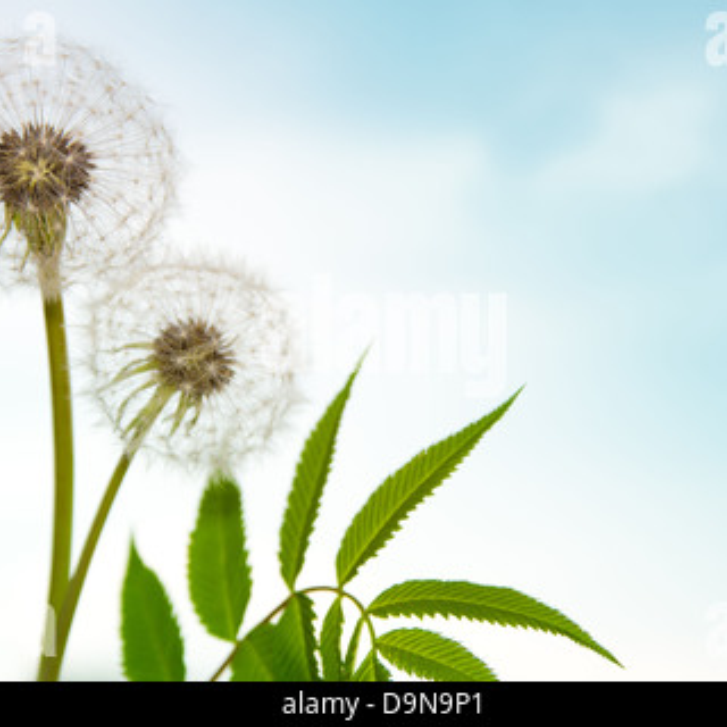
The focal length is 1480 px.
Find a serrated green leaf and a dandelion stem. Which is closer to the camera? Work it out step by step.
Serrated green leaf: at (480, 607), depth ≈ 28.5 cm
Dandelion stem: at (60, 455), depth ≈ 34.0 cm
Compare the depths: 28.5 < 34.0
Closer to the camera: serrated green leaf
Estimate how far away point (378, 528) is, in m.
0.288
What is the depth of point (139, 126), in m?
0.397
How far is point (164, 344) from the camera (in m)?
0.369
